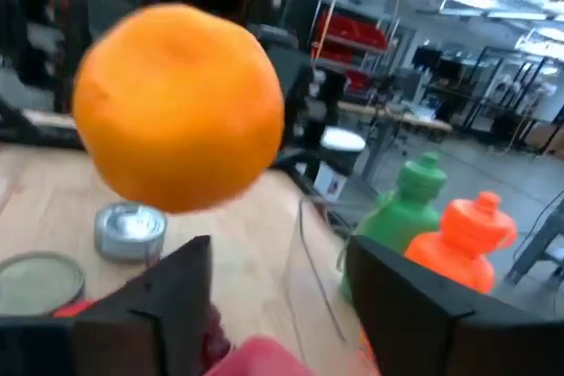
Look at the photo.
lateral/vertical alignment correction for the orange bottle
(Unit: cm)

right by 16.6cm, then down by 9.7cm

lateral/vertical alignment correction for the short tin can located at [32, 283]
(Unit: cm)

left by 19.2cm, then down by 11.8cm

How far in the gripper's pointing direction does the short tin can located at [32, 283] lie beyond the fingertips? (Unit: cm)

14.4cm

